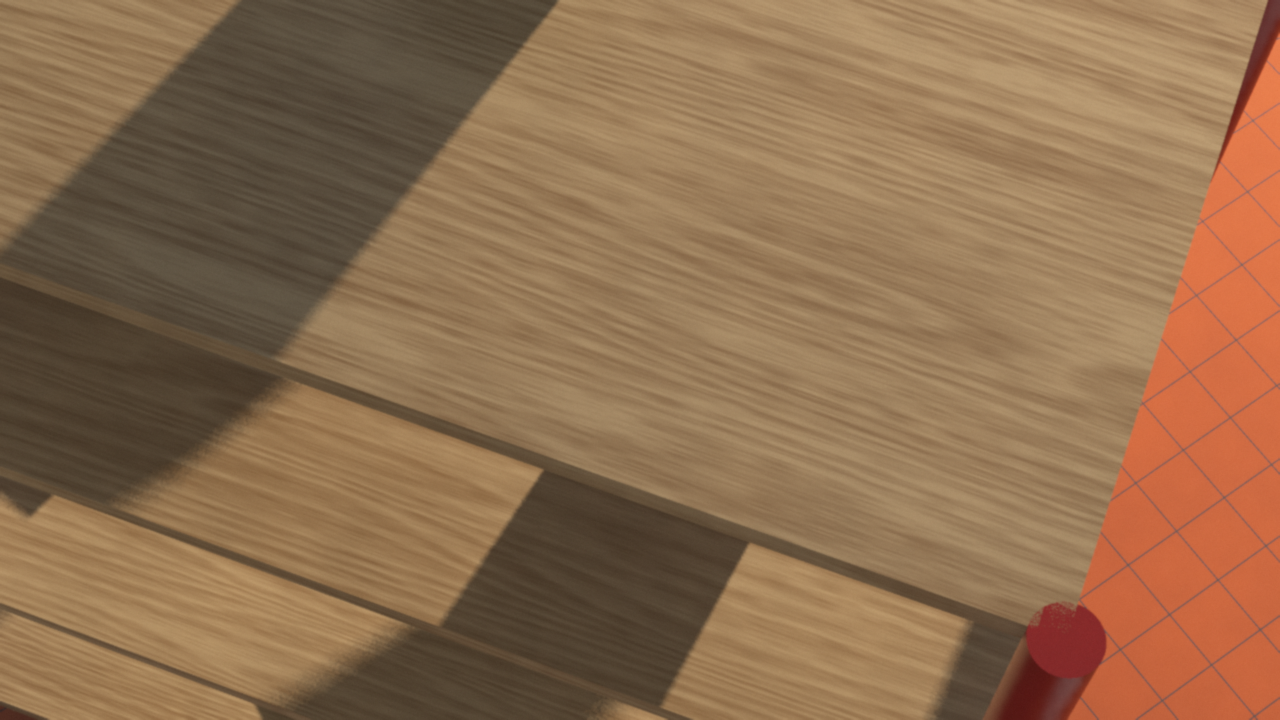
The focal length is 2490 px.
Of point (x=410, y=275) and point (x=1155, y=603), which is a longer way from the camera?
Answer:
point (x=1155, y=603)
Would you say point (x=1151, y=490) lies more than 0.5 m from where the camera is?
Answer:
yes
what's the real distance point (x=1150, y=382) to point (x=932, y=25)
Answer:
about 0.62 m
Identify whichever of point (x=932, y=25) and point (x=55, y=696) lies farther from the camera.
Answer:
point (x=55, y=696)
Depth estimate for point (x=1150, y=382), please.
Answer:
about 1.33 m
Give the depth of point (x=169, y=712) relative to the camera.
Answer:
about 1.23 m
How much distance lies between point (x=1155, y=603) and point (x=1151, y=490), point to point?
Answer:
about 0.06 m
